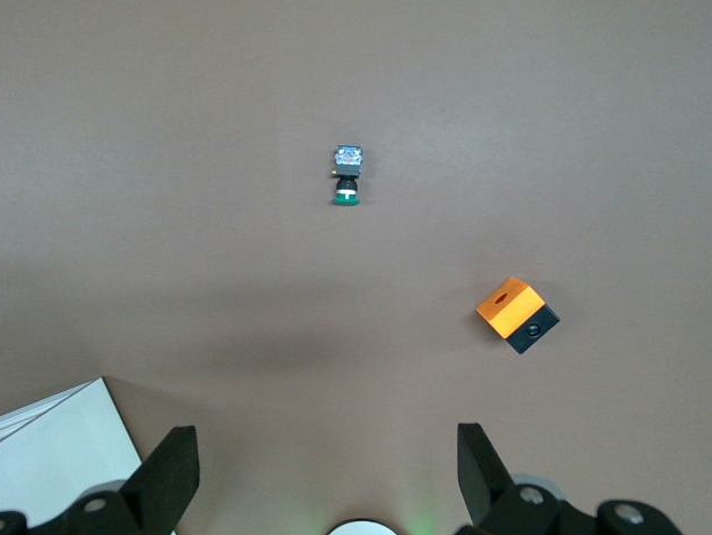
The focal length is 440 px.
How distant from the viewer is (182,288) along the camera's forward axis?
66.7cm

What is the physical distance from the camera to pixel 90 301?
0.673m

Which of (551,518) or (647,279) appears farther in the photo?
(647,279)

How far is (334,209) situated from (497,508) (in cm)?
56.2

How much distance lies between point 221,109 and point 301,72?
0.124 metres

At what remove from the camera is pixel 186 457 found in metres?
0.141

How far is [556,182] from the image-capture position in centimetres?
62.8

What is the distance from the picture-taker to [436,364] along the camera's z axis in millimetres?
673

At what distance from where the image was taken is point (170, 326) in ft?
2.218

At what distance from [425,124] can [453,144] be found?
4.8 centimetres

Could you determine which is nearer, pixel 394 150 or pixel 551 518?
pixel 551 518

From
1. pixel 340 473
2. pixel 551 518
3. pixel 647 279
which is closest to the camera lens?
pixel 551 518

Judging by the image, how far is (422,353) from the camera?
67.1 centimetres

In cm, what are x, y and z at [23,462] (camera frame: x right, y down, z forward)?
(-38.3, 22.4, 50.4)

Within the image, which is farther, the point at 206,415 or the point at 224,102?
the point at 206,415

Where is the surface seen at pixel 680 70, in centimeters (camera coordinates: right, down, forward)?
(44.3, -26.9, 59.9)

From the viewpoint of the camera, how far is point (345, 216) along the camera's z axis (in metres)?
0.645

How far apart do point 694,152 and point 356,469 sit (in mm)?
684

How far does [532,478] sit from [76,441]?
67.4 centimetres

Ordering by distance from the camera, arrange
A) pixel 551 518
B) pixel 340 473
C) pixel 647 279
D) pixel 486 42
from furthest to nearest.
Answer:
pixel 340 473, pixel 647 279, pixel 486 42, pixel 551 518

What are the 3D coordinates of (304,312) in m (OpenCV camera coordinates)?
(-0.077, 0.068, 0.667)

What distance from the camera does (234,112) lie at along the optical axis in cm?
62.7

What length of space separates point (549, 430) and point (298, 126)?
597 millimetres
